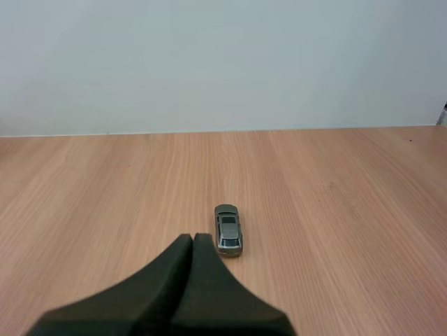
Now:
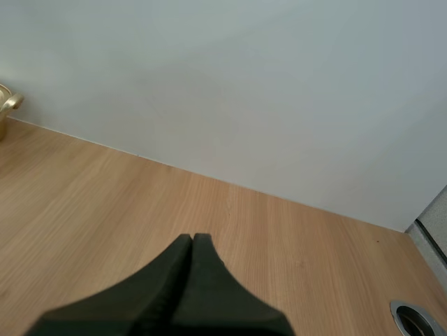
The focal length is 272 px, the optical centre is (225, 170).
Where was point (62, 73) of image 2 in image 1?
out of view
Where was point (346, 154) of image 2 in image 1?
[342, 47]
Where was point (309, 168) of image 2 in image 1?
[305, 81]
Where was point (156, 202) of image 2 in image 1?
[138, 171]
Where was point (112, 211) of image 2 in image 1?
[87, 193]
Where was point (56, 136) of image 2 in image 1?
[9, 142]
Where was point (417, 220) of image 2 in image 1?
[445, 106]
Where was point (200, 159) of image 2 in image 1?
[177, 114]
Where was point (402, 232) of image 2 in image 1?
[434, 124]
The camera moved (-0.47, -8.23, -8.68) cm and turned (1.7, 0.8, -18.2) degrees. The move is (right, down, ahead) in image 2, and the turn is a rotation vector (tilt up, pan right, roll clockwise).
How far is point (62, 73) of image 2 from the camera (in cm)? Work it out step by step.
In image 1: out of view, so can't triangulate
Depth ≈ 49.2 cm
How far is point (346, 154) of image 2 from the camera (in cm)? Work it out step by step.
In image 1: (342, 47)
Lens distortion: small
Without the rotation = (342, 47) rotated by (-1.7, -0.8, 18.2) degrees = (367, 98)
Parallax in y = 98 - 154 = -56 px
Pixels from centre = 98 - 170 = -72 px
Depth = (focal length · move down - pixels from centre · move ahead) / parallax = (272 · (-8.23) - (-72) · (-8.68)) / (-56) = (-2238.56 - 624.96) / (-56) = -2863.52 / (-56) = 51.1 cm
